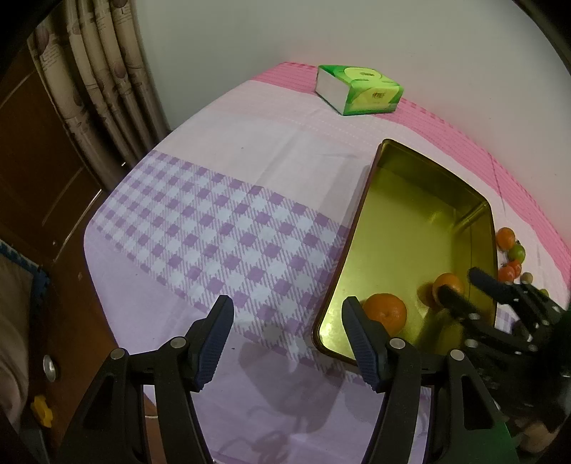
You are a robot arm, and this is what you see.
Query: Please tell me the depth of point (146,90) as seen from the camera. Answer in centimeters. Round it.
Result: around 63 cm
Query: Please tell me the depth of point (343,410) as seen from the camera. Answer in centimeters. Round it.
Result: around 14 cm
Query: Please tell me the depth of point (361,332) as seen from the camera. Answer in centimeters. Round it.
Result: around 8 cm
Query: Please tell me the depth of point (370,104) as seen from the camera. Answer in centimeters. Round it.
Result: around 30 cm
